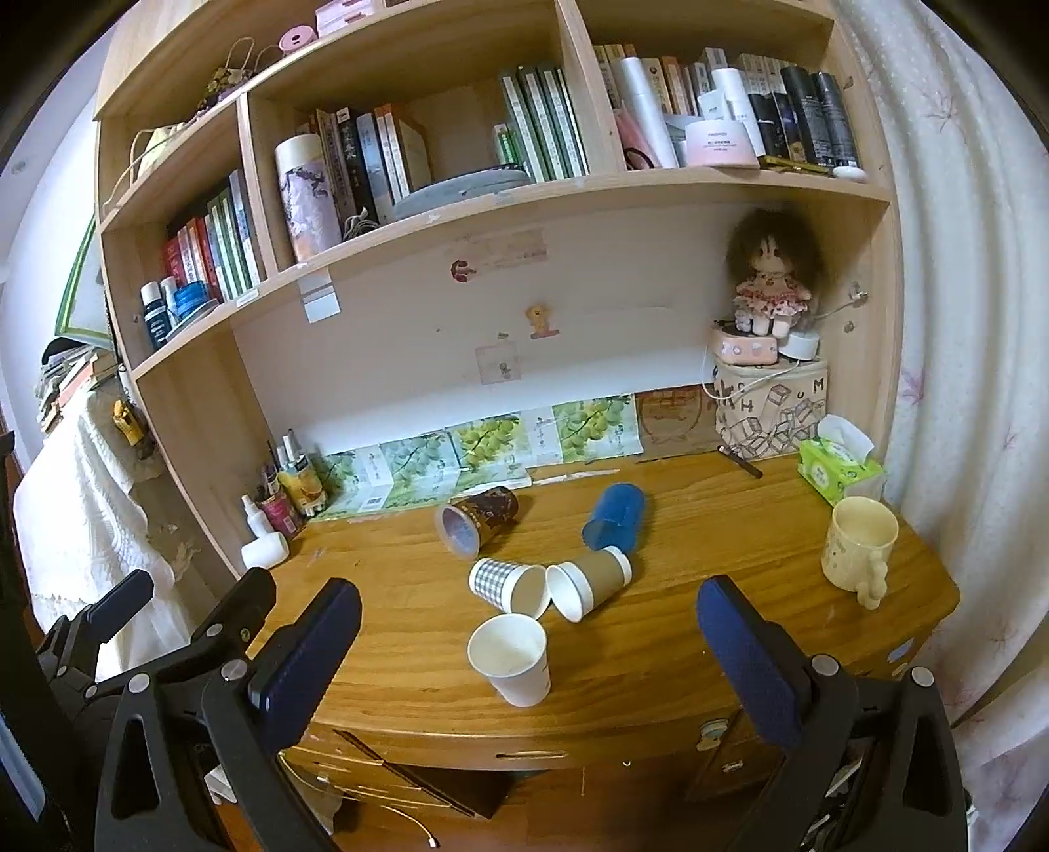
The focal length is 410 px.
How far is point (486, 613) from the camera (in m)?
0.474
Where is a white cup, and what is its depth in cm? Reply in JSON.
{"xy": [510, 659], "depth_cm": 34.7}
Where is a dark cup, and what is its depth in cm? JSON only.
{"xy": [477, 516], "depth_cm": 55.2}
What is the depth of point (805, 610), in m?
0.354
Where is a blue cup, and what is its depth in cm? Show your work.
Pixel: (617, 518)
Endpoints: (593, 510), (643, 528)
Apparent size = sqrt((643 - 593)**2 + (528 - 510)**2) = 53 px
Actual size ~ 7.0 cm
Depth = focal length * actual size / apparent size = 410 * 7.0 / 53 = 54.2 cm
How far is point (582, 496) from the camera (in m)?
0.653
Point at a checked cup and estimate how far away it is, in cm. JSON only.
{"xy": [509, 585], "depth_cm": 42.8}
